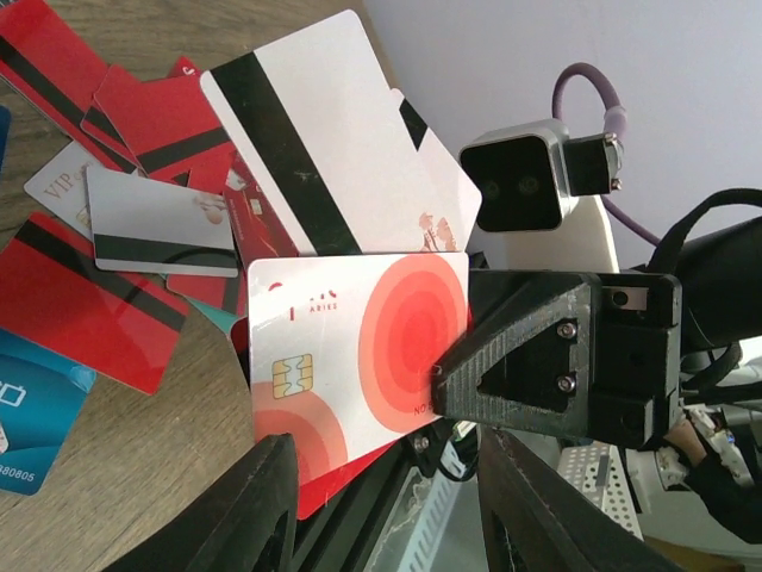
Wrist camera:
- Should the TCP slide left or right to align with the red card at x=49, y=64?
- I'd say left.
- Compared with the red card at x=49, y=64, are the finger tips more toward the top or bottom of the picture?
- The finger tips are closer to the bottom edge than the red card at x=49, y=64.
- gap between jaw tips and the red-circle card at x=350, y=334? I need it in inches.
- It measures 1.4 in.
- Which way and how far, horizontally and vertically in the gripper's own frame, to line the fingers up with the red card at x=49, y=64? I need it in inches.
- It's 6.6 in to the left and 3.0 in up.
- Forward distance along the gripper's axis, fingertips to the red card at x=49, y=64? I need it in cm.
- 18.3 cm or so.
